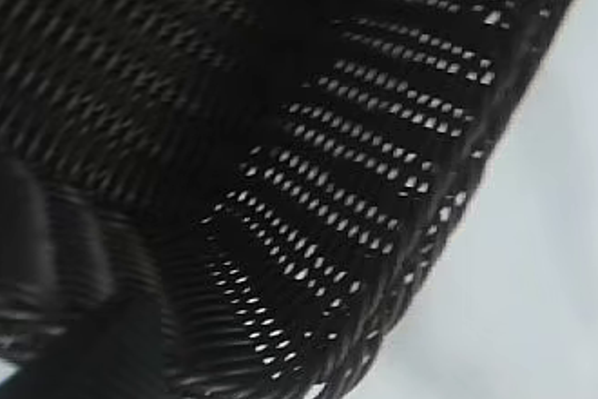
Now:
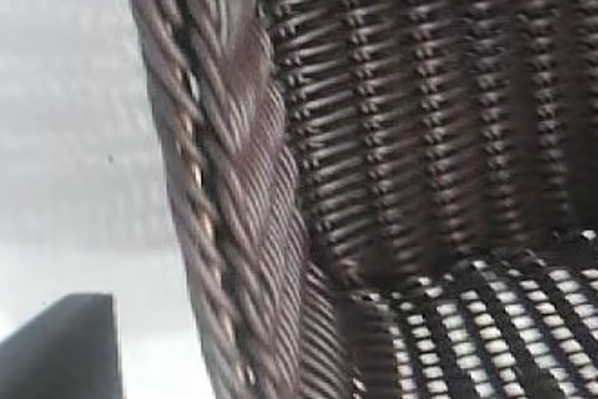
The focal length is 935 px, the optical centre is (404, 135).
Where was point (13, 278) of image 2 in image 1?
out of view
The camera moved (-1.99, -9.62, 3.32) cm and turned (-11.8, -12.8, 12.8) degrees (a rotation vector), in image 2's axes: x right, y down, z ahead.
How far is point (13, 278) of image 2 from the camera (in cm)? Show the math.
Same point in image 1: out of view, so can't triangulate
Estimated depth ≈ 28.4 cm
